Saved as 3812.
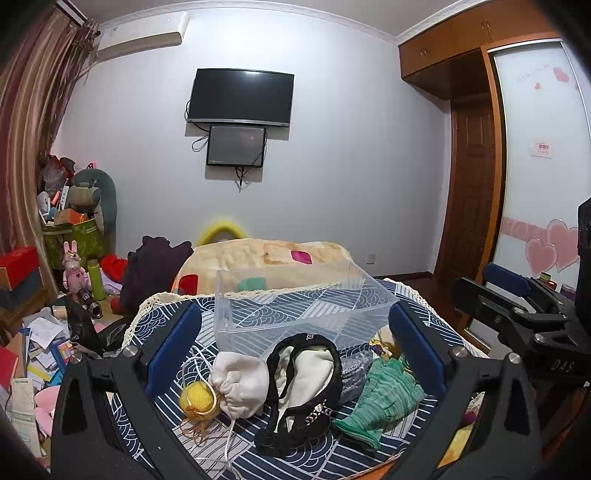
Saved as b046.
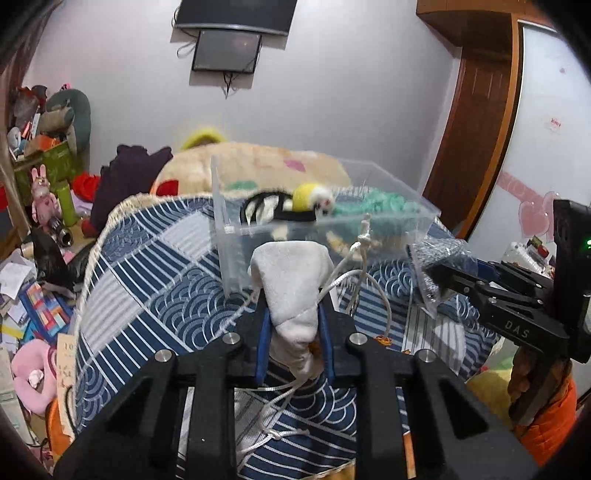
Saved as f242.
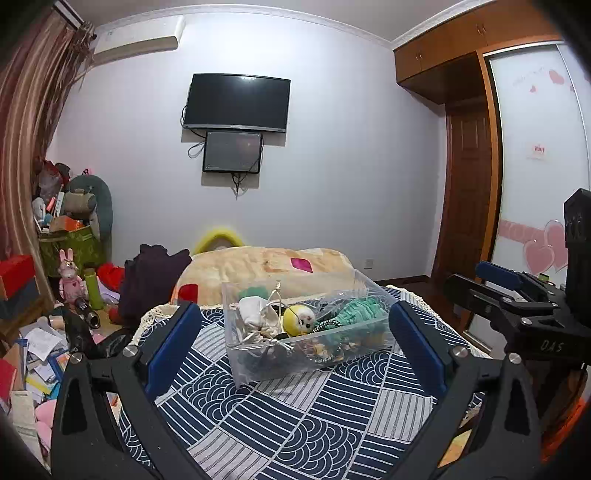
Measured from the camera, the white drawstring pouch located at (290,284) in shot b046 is 0.11 m away.
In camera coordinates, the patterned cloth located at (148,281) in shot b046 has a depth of 0.19 m.
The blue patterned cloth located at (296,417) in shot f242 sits 0.20 m from the camera.
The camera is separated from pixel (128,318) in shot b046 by 0.15 m.
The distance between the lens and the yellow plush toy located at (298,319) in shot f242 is 0.30 m.
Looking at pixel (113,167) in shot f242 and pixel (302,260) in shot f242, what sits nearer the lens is pixel (302,260) in shot f242.
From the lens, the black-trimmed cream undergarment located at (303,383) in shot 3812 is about 0.19 m away.
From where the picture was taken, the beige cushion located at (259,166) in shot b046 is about 0.70 m away.
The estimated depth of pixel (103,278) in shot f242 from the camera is 0.78 m.
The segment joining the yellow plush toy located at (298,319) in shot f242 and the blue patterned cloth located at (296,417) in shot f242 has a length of 0.14 m.
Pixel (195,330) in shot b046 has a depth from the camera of 0.16 m.
